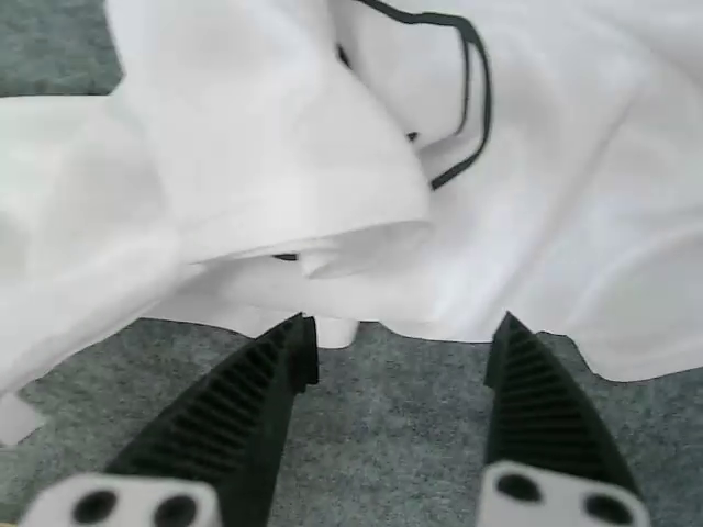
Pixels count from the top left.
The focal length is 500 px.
Q1. Give me the depth of the table located at (395, 450).
Options: 24.3 centimeters | 114.9 centimeters | 52.9 centimeters | 249.6 centimeters
A1. 24.3 centimeters

Q2. Figure out the depth difference between the point at (132, 380) and the closer point at (17, 20)
Options: 4.6 centimeters | 10.0 centimeters | 6.8 centimeters | 14.7 centimeters
A2. 6.8 centimeters

Q3. does the point at (129, 390) exceed 10 centimeters in distance from the camera
Options: Yes | No
A3. Yes

